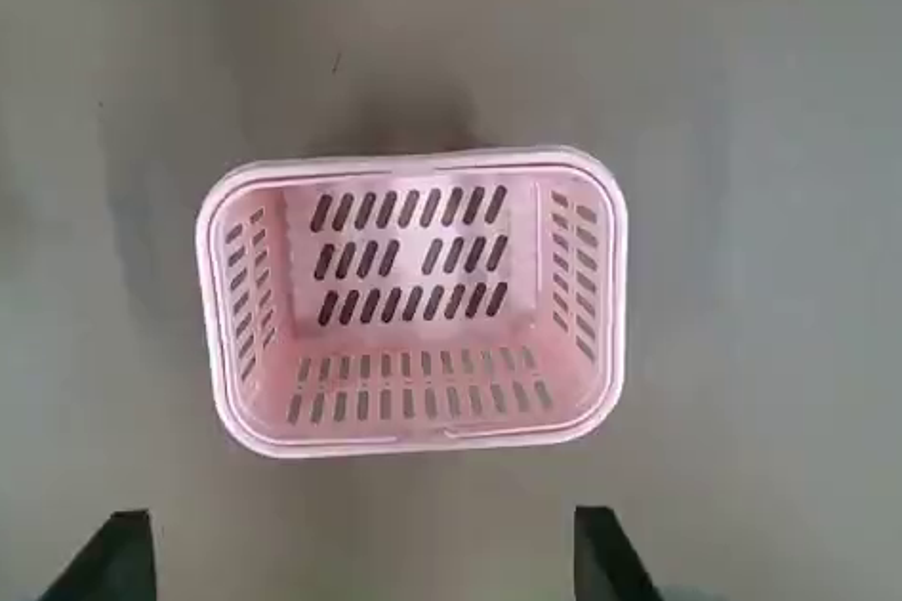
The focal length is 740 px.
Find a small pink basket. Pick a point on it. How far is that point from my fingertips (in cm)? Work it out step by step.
Where the fingertips would meet: at (370, 514), depth ≈ 15.6 cm
Small pink basket: at (401, 304), depth ≈ 63.6 cm
Forward = object depth - fingertip depth = 63.6 - 15.6 = 48.0 cm
Right of the fingertips ≈ 0.1 cm
Down from the fingertips ≈ -1.3 cm
Straight-line distance = √(forward² + right² + down²) = √(48.0² + 0.1² + (-1.3)²) = 48.0 cm
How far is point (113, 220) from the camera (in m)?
0.614
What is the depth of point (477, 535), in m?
0.691
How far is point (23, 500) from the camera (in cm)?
67.6
